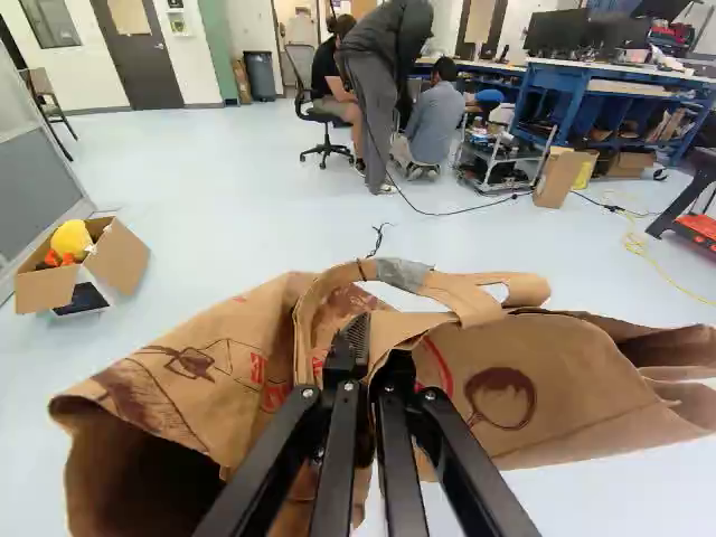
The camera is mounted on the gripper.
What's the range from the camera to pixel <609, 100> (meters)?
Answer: Looks like 2.23 m.
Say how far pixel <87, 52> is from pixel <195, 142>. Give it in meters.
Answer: ~3.42 m
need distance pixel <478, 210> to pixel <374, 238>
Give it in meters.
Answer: About 0.93 m apart.
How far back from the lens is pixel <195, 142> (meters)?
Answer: I'd estimate 3.36 m.
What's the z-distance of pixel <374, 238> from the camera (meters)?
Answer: About 1.78 m.
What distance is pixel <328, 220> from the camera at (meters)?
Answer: The depth is 1.93 m.
